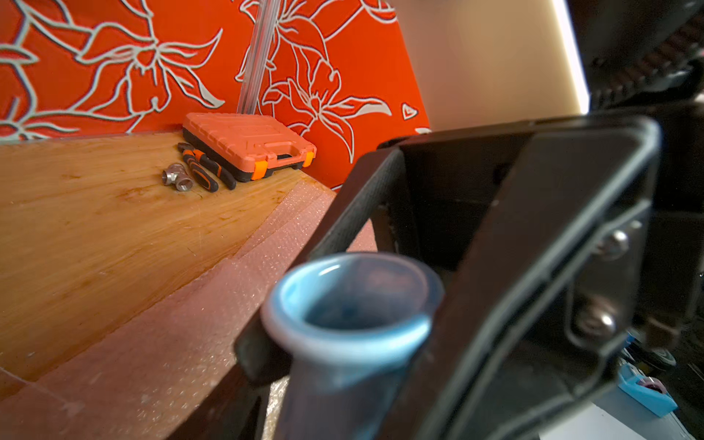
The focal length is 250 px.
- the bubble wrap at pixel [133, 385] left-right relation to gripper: Left
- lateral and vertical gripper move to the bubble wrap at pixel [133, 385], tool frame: Left: 0.191 m and down: 0.131 m
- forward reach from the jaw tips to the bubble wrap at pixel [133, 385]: 0.064 m
